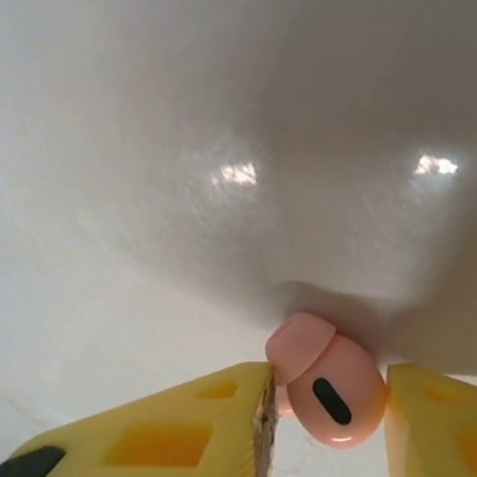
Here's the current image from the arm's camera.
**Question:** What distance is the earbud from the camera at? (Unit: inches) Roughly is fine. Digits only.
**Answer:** 3

